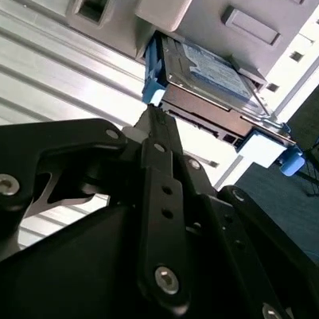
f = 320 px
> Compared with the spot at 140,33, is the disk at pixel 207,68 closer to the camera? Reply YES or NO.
YES
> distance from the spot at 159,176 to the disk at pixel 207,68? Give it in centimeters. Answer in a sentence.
Measured point to point, the spot at 159,176 and the disk at pixel 207,68 are 18.2 cm apart.
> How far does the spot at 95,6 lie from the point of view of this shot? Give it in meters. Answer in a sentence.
The distance between the lens and the spot at 95,6 is 0.285 m.
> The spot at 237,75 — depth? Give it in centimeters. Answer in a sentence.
In camera coordinates, the spot at 237,75 has a depth of 29.7 cm.
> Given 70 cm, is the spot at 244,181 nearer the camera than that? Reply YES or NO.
NO
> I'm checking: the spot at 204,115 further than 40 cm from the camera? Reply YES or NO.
NO
